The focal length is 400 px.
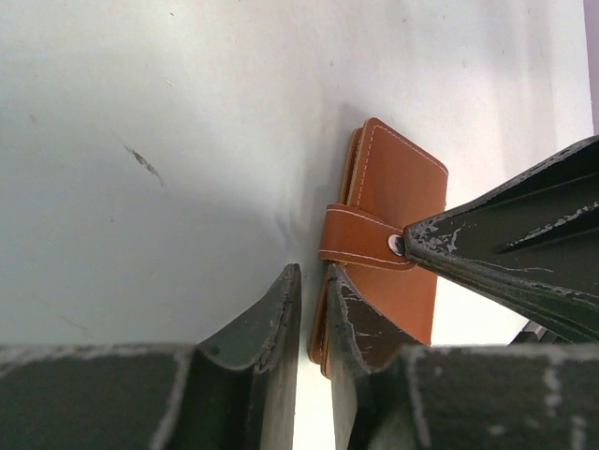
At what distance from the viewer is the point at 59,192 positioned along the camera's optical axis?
105mm

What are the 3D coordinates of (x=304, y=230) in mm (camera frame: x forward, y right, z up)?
(161, 2, -2)

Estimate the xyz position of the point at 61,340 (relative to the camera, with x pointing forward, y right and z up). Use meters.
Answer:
(0.104, -0.060, -0.029)

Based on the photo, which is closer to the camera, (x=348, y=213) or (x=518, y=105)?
(x=348, y=213)

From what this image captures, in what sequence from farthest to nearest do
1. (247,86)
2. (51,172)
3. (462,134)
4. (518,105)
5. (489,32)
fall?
(518,105) → (489,32) → (462,134) → (247,86) → (51,172)

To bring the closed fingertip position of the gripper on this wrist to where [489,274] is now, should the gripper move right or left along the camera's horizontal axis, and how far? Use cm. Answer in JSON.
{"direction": "right", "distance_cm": 5.8}

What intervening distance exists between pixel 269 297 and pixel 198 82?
74 mm

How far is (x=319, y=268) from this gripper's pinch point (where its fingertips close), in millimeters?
17

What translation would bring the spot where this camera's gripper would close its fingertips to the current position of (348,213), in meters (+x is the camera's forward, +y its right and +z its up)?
(0.005, 0.014, 0.023)

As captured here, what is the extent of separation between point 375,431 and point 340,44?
0.166 meters

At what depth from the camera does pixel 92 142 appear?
4.33 inches

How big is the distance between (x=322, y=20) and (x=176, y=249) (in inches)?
4.57

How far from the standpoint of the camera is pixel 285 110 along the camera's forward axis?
6.17 inches

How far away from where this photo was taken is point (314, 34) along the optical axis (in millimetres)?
168

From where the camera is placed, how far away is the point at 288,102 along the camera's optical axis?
157mm

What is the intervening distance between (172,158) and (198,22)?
47mm

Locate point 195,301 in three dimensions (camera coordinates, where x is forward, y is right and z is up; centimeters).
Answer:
(12.9, -3.3, -2.4)

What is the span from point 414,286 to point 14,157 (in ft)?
0.502

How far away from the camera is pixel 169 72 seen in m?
0.125

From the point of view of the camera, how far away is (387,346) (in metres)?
0.075

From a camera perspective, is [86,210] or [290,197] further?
[290,197]

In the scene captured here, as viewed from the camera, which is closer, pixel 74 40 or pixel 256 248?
pixel 74 40

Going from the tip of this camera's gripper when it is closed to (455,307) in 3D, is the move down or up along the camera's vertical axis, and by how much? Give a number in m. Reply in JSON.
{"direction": "down", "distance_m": 0.033}

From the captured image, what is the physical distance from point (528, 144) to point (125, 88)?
0.337 meters

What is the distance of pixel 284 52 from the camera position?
0.513 ft

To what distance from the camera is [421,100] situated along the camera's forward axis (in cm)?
22.4

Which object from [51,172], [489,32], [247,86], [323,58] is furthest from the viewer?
[489,32]
